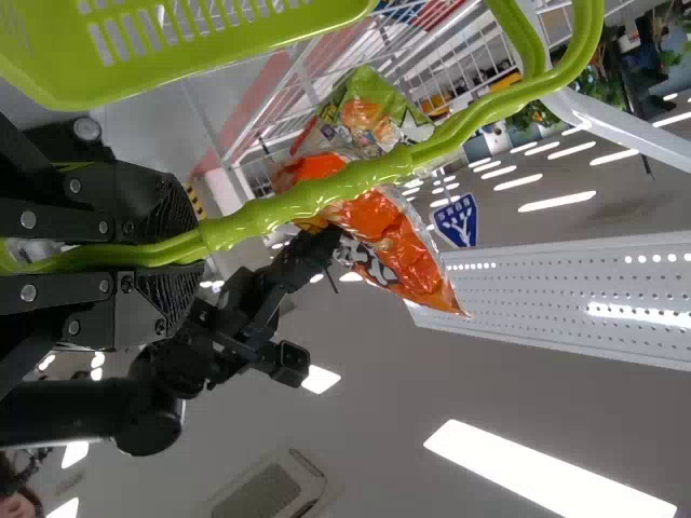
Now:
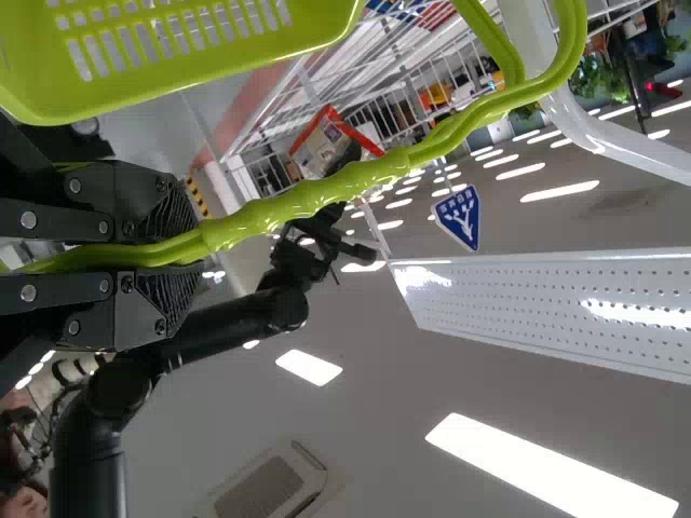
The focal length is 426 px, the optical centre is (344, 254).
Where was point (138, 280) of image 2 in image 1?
on the gripper
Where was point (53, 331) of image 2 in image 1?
on the gripper
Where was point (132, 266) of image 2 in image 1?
on the gripper
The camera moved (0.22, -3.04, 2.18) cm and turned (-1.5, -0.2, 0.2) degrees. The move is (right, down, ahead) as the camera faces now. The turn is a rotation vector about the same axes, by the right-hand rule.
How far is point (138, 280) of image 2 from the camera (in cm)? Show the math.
Same point in image 1: it moves with the camera, so can't triangulate
Depth by eye ≈ 16.9 cm
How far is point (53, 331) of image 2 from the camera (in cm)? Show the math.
Same point in image 1: it moves with the camera, so can't triangulate
Depth by eye ≈ 14.5 cm
